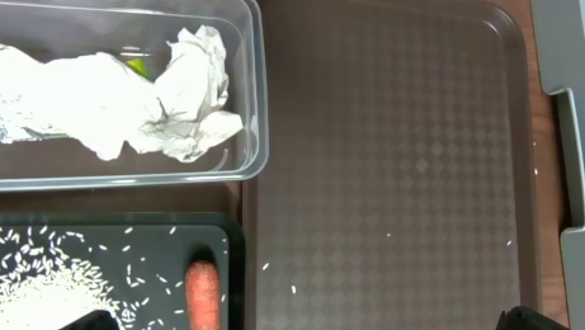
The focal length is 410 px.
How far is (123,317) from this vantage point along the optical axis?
324 mm

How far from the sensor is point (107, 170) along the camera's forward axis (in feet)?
1.114

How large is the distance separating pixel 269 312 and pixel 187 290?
0.075 meters

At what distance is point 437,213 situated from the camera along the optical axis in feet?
1.332

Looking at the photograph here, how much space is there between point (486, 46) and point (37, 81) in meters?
0.432

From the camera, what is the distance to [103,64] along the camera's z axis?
1.059ft

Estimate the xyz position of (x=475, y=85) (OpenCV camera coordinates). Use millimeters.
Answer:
(197, -85, 441)

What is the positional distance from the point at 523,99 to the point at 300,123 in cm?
25.7

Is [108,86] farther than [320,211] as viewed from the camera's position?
No

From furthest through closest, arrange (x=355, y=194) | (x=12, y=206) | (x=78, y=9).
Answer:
1. (x=355, y=194)
2. (x=12, y=206)
3. (x=78, y=9)

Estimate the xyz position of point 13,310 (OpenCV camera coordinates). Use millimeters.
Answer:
(-210, 109, 308)

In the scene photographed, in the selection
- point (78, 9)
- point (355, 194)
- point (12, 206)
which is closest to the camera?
point (78, 9)

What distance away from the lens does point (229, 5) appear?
0.974ft

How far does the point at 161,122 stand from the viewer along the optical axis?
33.2 cm

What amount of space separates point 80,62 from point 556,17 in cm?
47.5

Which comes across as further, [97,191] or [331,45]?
[331,45]

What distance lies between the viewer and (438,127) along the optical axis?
0.422 m

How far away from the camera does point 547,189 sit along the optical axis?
1.449 feet

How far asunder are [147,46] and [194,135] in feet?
0.288

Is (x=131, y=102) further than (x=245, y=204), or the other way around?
(x=245, y=204)

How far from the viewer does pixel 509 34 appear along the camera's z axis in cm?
45.8

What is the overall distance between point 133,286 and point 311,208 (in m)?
0.163

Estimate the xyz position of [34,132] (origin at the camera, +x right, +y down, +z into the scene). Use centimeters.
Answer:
(-19.6, -2.4, 31.9)
